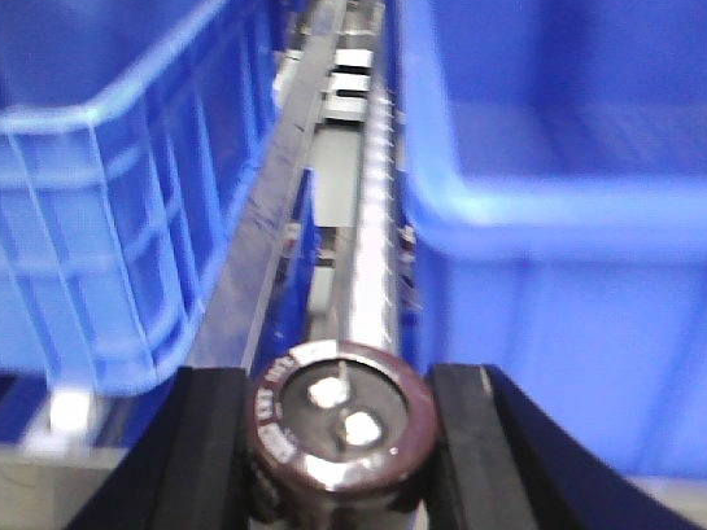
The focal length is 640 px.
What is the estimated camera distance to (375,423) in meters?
0.095

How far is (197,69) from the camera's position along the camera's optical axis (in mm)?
405

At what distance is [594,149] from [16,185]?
48.2cm

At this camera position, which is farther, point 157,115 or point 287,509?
point 157,115

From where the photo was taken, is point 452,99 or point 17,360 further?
point 452,99

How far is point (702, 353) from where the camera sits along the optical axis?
10.35 inches

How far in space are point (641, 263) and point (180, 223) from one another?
0.255 metres

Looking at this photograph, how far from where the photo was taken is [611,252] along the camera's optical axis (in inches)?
9.08

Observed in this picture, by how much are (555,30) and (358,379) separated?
0.612m

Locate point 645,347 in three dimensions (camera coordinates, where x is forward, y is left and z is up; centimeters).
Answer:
(26.3, -11.3, -3.2)

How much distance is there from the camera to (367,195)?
0.588m

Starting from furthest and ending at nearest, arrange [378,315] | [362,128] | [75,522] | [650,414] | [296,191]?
[362,128] → [296,191] → [378,315] → [650,414] → [75,522]

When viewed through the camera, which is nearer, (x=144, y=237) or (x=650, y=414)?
(x=650, y=414)

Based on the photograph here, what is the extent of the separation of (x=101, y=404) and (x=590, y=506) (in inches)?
15.55

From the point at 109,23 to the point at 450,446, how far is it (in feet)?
2.242

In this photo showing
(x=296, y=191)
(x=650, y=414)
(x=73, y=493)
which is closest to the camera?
(x=650, y=414)

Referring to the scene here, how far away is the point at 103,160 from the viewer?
0.955ft

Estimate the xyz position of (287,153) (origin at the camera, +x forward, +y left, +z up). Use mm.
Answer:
(584, 59, 100)

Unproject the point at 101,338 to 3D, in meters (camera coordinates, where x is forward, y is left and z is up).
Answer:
(0.355, 0.135, -0.040)

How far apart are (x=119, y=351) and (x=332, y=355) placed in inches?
11.19

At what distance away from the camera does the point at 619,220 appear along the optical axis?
0.725 ft

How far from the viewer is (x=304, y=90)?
0.709 m

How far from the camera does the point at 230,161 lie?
1.717ft
